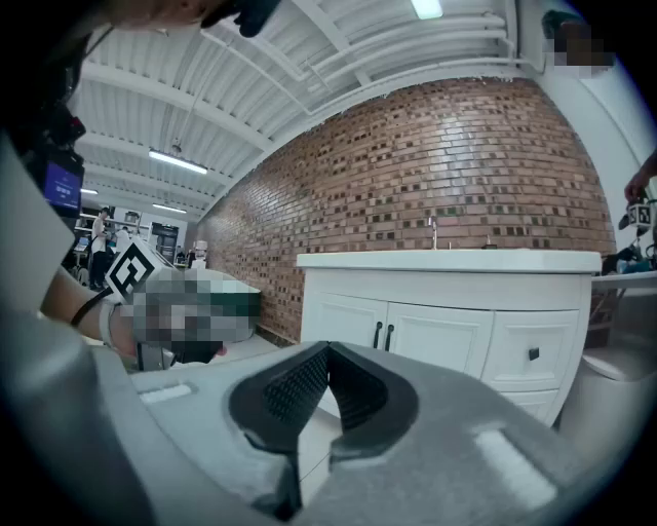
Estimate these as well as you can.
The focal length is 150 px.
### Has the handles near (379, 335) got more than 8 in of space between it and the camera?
yes

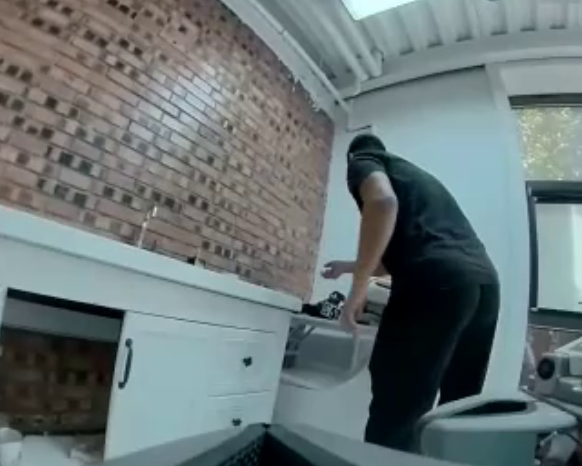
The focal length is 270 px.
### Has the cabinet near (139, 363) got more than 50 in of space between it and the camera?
no

